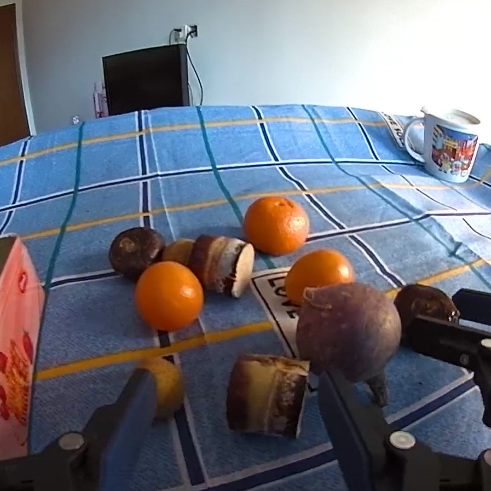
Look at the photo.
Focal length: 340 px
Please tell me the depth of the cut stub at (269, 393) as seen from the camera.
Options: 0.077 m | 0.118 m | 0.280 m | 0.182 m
0.118 m

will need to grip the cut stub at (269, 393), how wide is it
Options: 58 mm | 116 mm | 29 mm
29 mm

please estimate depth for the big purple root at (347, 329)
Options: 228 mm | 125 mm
125 mm

